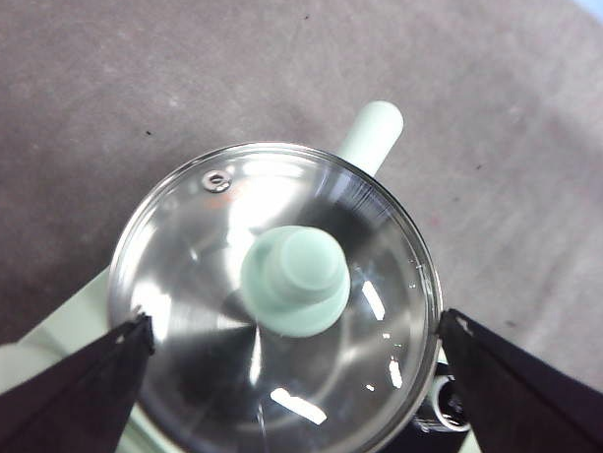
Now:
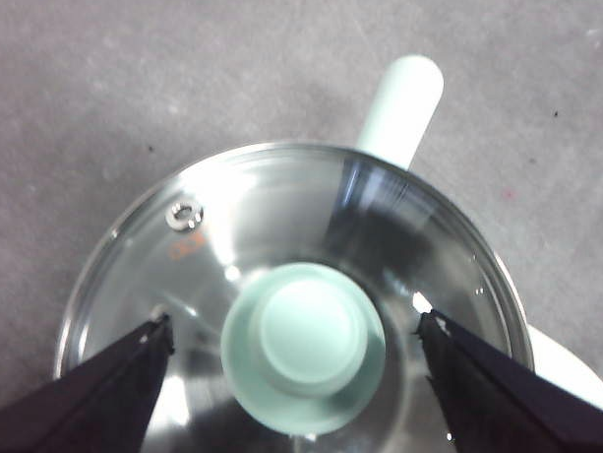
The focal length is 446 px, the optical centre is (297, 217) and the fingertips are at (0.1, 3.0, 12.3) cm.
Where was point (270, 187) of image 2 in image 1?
[278, 175]
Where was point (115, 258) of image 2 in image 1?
[161, 200]
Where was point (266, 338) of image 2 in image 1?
[285, 257]
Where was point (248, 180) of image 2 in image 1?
[264, 166]
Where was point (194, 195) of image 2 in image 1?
[227, 169]
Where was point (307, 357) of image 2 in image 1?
[309, 273]
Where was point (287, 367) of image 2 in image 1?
[295, 277]
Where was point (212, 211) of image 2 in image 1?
[236, 182]
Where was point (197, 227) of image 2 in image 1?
[223, 192]
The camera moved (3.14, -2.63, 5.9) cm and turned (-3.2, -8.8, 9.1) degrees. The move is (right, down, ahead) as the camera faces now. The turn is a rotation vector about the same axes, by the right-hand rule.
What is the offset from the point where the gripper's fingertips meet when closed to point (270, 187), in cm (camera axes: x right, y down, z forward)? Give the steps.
In image 1: (278, 175)
Lens distortion: small
Without the rotation = (278, 175) rotated by (3.2, 8.8, -9.1) degrees = (338, 148)
Parallax in x = 338 - 270 = 68 px
Pixels from centre = 338 - 297 = 41 px
Depth = (focal length · move right - pixels from centre · move ahead) / parallax = (446 · 3.14 - 41 · 5.9) / 68 = (1400.44 - 241.9) / 68 = 1158.54 / 68 = 17.0 cm
Right of the camera = (x - centre x) · depth / focal length = (270 - 297) · 17.0 / 446 = -1.0 cm
Down from the camera = (y - centre y) · depth / focal length = (187 - 217) · 17.0 / 446 = -1.1 cm
From the fingertips = (right, down, depth) - fingertips = (-1.0, -1.1, 17.0) - (0.1, 3.0, 12.3) = (-1.1, -4.1, 4.7) cm
If I closed now, would that point be between the fingertips? no
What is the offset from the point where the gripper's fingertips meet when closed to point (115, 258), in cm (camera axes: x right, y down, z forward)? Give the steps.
In image 1: (161, 200)
Lens distortion: small
Without the rotation = (161, 200) rotated by (3.2, 8.8, -9.1) degrees = (230, 192)
Parallax in x = 230 - 115 = 115 px
Pixels from centre = 230 - 297 = -67 px
Depth = (focal length · move right - pixels from centre · move ahead) / parallax = (446 · 3.14 - (-67) · 5.9) / 115 = (1400.44 - (-395.3)) / 115 = 1795.74 / 115 = 15.6 cm
Right of the camera = (x - centre x) · depth / focal length = (115 - 297) · 15.6 / 446 = -6.4 cm
Down from the camera = (y - centre y) · depth / focal length = (258 - 217) · 15.6 / 446 = 1.4 cm
From the fingertips = (right, down, depth) - fingertips = (-6.4, 1.4, 15.6) - (0.1, 3.0, 12.3) = (-6.5, -1.6, 3.3) cm
If I closed now, would that point be between the fingertips? no
